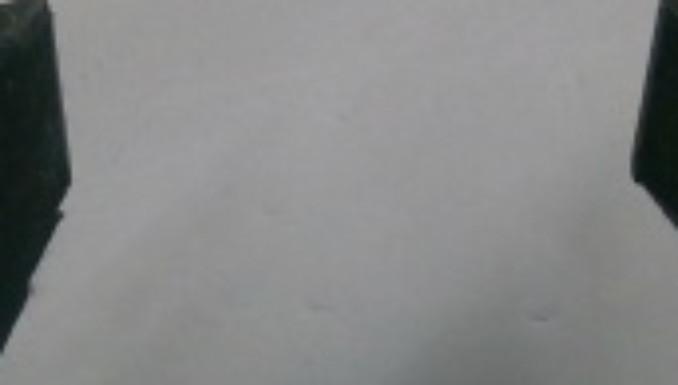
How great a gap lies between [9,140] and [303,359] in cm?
6.7

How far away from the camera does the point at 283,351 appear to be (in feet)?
0.467

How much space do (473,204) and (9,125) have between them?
0.084 metres

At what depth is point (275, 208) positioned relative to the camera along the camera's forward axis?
159 mm

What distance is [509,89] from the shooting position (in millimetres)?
163

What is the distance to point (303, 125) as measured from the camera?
0.552 ft

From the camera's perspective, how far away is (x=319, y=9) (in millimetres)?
185

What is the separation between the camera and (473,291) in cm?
14.2

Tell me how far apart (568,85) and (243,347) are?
0.248ft

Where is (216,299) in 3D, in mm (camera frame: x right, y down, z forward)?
(-21, 18, 150)

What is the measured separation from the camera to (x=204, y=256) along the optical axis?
156 millimetres

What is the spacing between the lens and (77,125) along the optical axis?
0.181 m

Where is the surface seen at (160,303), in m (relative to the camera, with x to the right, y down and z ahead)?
(-0.031, 0.019, 0.152)

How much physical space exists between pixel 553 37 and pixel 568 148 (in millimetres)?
27

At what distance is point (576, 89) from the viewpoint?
6.28 inches

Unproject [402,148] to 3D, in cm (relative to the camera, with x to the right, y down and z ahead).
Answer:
(1.2, -0.8, 16.0)

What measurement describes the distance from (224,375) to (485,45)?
3.16 inches

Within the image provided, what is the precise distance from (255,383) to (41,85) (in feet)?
0.206
